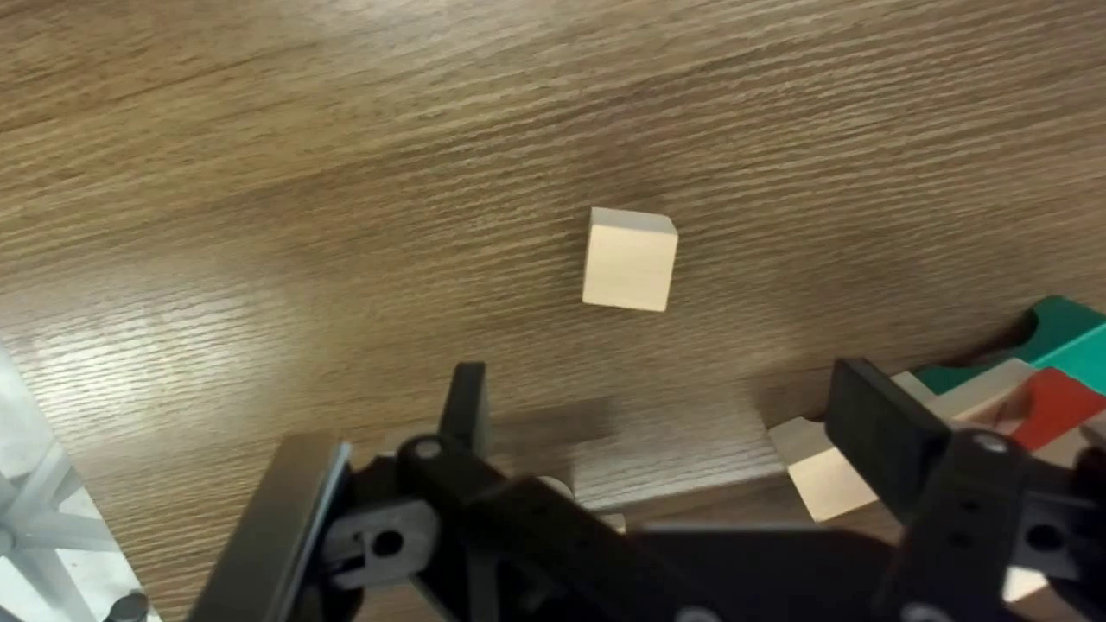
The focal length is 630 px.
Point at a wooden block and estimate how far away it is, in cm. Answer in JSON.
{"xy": [630, 268], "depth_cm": 22.5}
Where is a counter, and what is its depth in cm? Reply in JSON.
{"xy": [363, 216], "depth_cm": 25.7}
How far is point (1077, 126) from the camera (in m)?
0.228
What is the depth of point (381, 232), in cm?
25.9
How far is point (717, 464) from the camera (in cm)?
28.3
